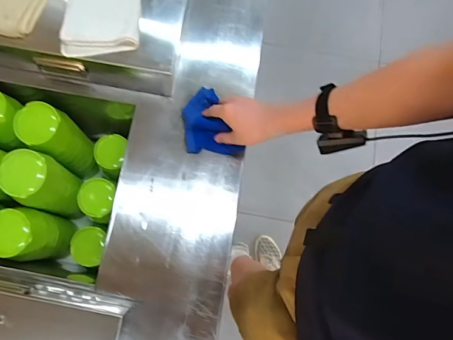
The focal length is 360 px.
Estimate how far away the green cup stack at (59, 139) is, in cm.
84.7
